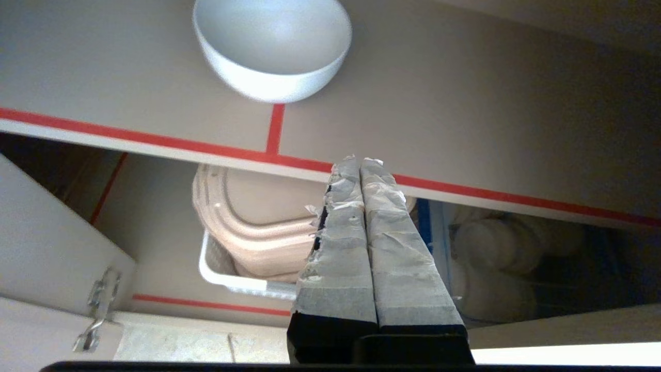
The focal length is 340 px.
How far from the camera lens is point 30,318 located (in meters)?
0.344

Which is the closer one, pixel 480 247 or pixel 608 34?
pixel 608 34

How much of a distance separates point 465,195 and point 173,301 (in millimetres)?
514

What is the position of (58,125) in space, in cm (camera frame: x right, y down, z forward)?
(-19.8, -4.7, 24.1)

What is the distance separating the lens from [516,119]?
0.343 meters

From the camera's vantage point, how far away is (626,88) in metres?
0.403

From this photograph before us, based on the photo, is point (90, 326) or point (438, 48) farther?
point (90, 326)

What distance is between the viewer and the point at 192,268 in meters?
0.604

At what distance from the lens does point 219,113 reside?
0.273 meters

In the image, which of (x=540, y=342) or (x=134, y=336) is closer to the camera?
(x=540, y=342)

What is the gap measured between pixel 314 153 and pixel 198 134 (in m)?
0.092

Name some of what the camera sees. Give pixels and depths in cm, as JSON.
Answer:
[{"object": "bowl", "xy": [272, 49], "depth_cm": 29.3}]

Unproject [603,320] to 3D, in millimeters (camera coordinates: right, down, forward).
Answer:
(133, 64, 162)

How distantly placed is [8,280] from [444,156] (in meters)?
0.419

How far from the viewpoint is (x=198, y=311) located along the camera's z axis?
0.572 meters

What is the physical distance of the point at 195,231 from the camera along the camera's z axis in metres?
0.637

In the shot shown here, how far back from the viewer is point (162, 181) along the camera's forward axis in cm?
67.3

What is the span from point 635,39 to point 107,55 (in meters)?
0.594
